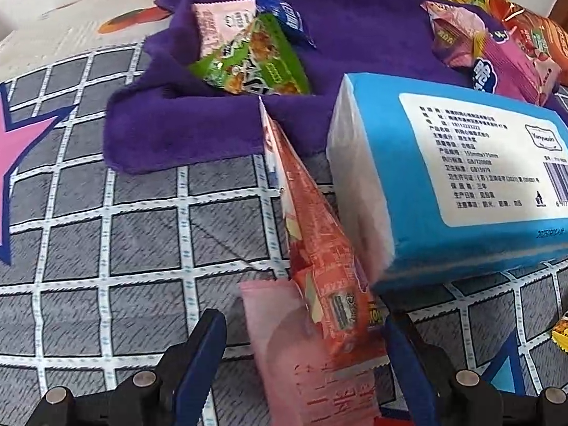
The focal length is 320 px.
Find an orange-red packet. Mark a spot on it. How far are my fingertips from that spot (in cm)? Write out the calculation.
Where the fingertips would meet: pixel (304, 316), depth ~ 13.1 cm
Orange-red packet: pixel (316, 247), depth ~ 12.2 cm
Forward = object depth - fingertip depth = 12.2 - 13.1 = -0.9 cm
Right of the fingertips ~ 0.4 cm
Down from the fingertips ~ -2.9 cm
Distance = sqrt(forward**2 + right**2 + down**2) = sqrt((-0.9)**2 + 0.4**2 + (-2.9)**2) = 3.1 cm
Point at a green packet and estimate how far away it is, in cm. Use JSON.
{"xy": [254, 64], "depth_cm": 15.2}
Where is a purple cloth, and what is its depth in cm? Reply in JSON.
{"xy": [363, 28], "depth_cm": 24.9}
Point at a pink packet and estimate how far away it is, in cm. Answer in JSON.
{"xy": [311, 377], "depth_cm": 10.2}
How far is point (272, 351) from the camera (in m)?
0.11
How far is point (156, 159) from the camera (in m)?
0.15
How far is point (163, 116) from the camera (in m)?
0.14
